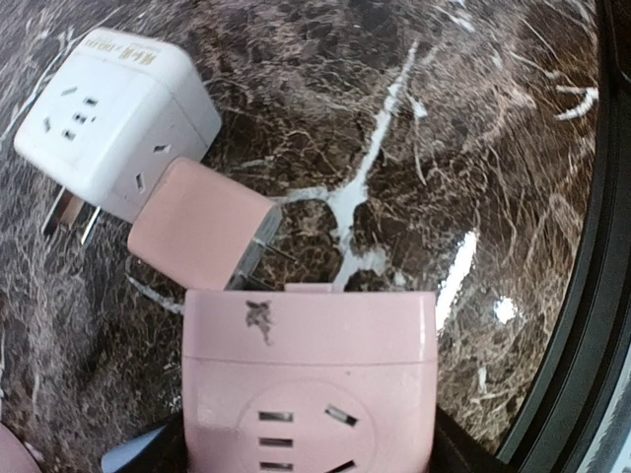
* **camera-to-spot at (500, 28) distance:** 15.5 centimetres
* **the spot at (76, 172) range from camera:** 8.3 centimetres
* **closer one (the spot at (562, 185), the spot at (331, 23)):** the spot at (562, 185)
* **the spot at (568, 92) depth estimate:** 14.5 centimetres
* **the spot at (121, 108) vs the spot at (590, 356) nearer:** the spot at (121, 108)
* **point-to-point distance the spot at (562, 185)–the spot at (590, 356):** 8.6 centimetres
